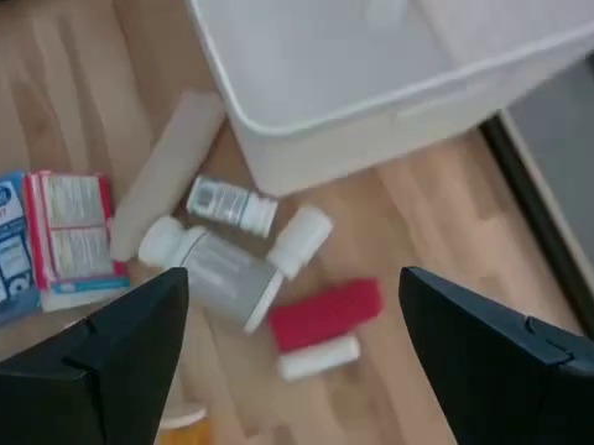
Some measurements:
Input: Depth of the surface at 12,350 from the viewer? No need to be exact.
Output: It's 15 inches away.
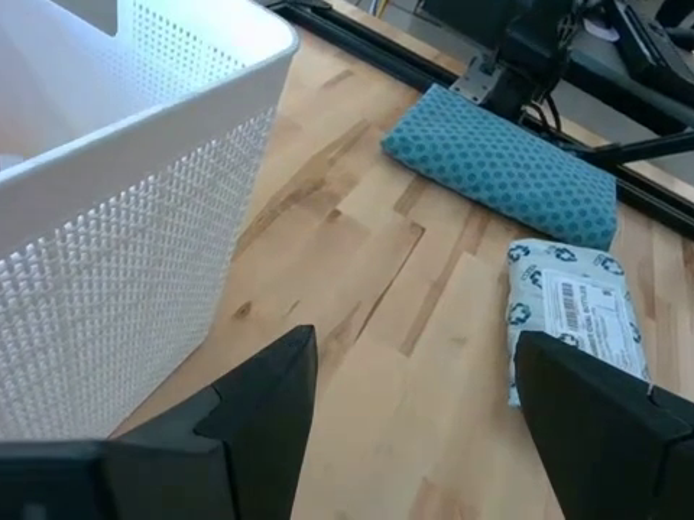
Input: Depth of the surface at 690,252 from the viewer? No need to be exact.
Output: It's 26 inches away.
